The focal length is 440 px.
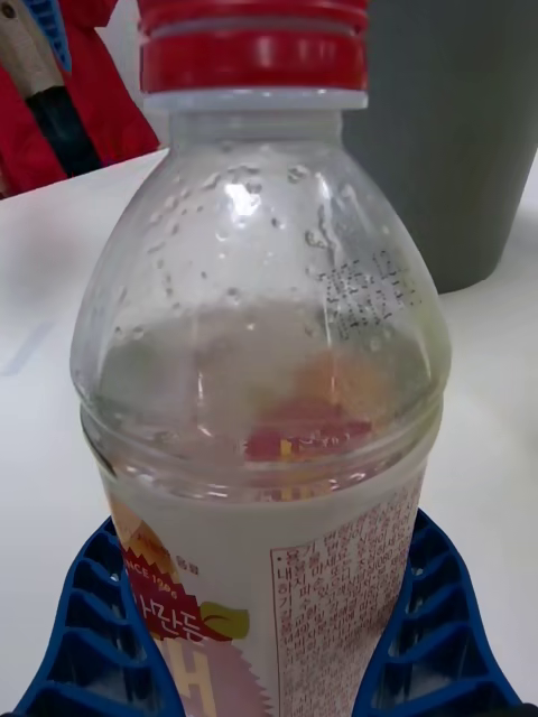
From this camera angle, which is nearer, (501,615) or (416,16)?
(501,615)

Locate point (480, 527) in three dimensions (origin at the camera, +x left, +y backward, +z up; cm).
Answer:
(-11.8, -23.9, -9.1)

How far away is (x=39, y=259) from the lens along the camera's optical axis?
0.57 m

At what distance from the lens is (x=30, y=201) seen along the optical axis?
0.75 metres

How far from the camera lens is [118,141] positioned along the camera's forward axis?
1.16 metres

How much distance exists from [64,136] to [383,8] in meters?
1.10

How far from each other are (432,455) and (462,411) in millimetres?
43

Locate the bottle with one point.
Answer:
(257,370)

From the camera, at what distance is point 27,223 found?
2.206ft

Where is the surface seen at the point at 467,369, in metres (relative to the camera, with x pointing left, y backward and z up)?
(-0.151, -0.325, -0.005)

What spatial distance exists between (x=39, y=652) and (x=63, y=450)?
0.13 meters

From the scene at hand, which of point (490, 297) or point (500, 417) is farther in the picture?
point (490, 297)

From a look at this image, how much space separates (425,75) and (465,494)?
0.25 meters

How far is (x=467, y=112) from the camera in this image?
0.916 ft

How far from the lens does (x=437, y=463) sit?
27.2cm

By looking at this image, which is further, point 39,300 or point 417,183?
point 39,300

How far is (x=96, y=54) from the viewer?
3.407 feet

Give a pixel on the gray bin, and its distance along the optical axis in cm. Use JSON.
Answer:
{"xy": [458, 124], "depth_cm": 28.5}

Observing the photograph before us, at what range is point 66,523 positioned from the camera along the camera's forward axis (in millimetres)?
276
